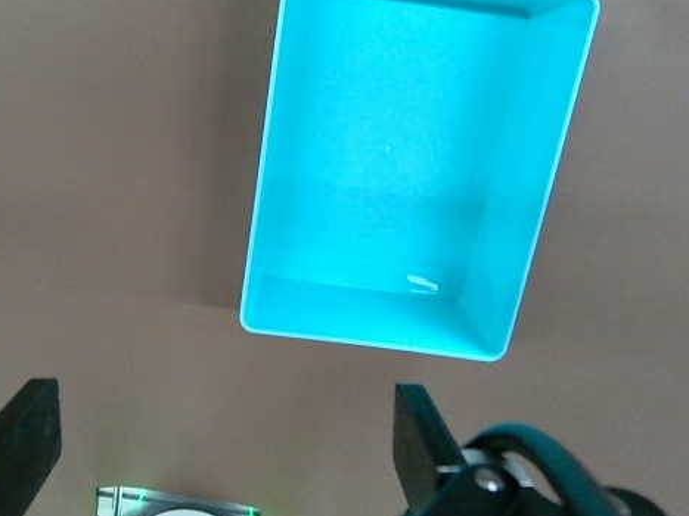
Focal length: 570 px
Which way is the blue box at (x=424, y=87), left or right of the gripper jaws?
Right
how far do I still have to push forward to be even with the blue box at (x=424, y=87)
~398mm
